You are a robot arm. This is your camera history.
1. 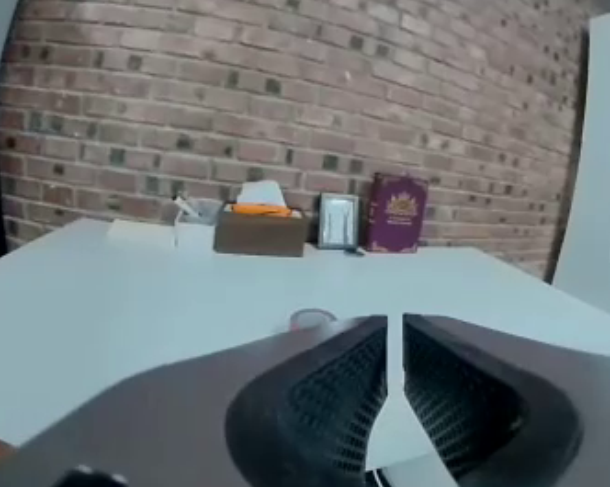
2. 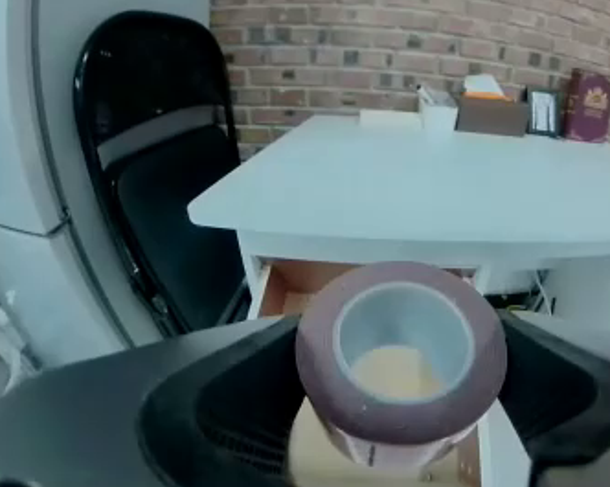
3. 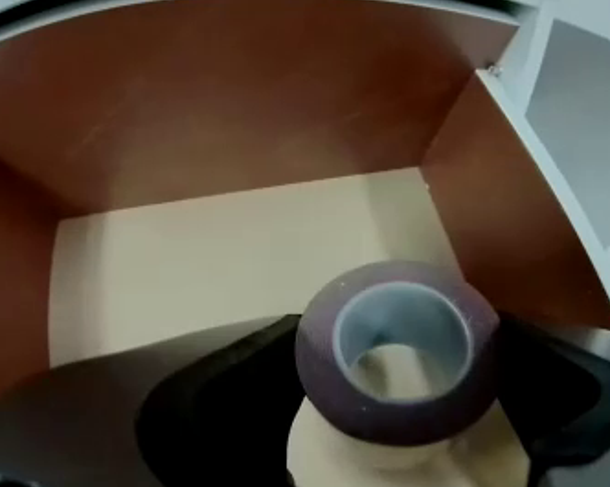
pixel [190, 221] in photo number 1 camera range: 0.651 m
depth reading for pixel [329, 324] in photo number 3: 0.098 m
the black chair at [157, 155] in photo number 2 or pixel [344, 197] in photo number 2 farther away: the black chair at [157, 155] in photo number 2
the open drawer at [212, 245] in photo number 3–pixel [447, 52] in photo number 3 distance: 0.161 m
